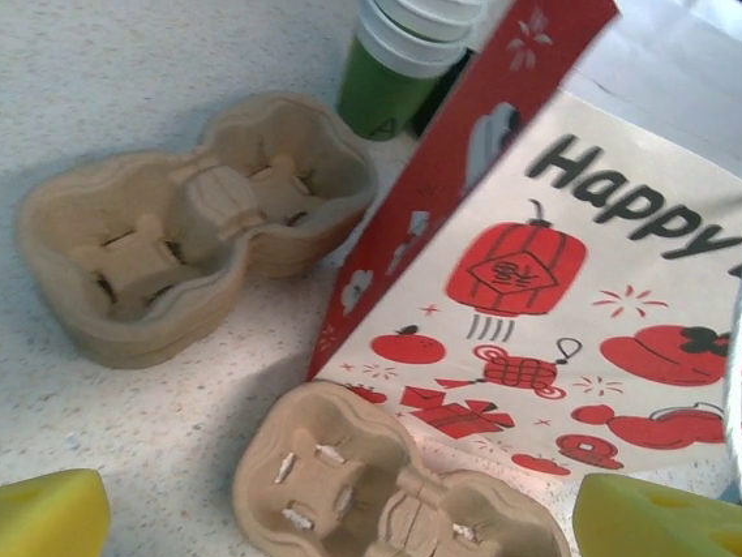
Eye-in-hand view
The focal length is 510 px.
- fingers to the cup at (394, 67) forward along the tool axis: 344 mm
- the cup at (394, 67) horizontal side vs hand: Right
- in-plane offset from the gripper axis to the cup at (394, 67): 38 mm right and 64 mm up
